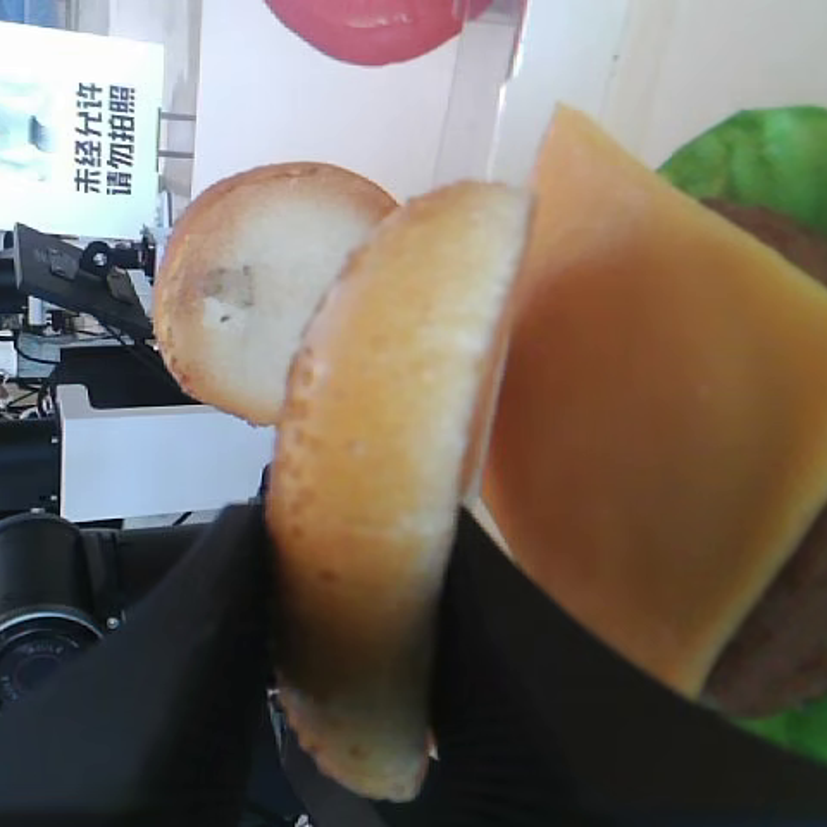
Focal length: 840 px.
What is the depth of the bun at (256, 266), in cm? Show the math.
Real span ≈ 8.7 cm
Edges: (187, 391), (314, 164)
Span in the image = √((314 − 187)² + (391 − 164)²) = 260 px
Depth = focal length × real span / span in the image = 840 × 8.7 / 260 = 28.1 cm
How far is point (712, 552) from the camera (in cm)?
12.4
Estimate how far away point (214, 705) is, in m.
0.079
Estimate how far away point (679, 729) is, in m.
0.065
